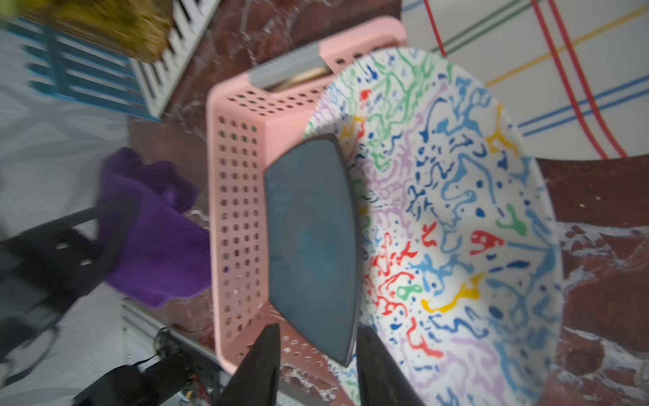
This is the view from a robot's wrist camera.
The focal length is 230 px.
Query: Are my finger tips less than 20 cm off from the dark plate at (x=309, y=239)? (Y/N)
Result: Y
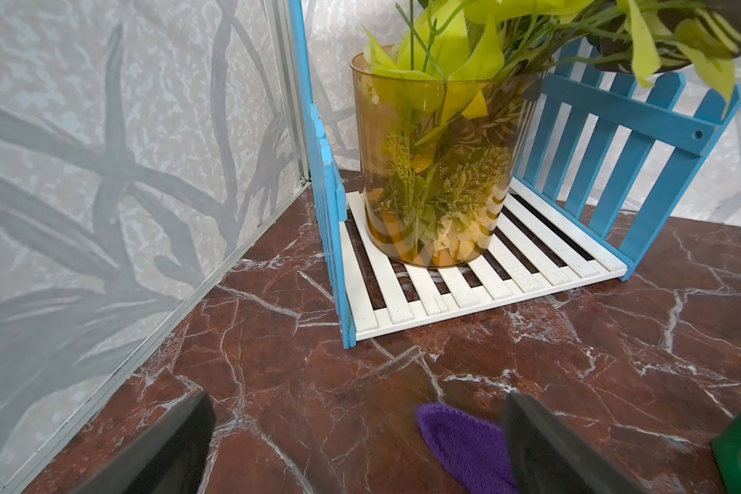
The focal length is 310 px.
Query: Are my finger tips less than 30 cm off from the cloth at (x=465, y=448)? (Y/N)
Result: Y
